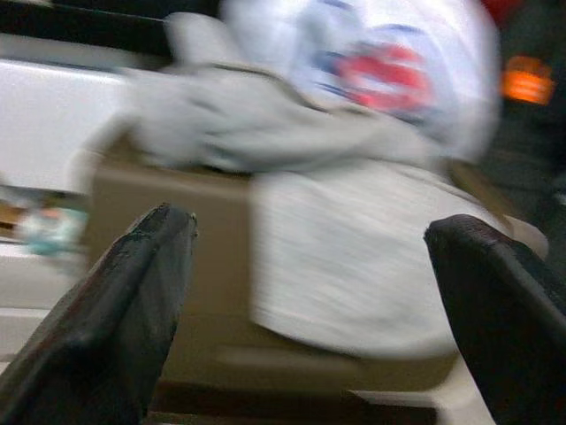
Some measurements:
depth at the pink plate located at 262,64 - Not in frame
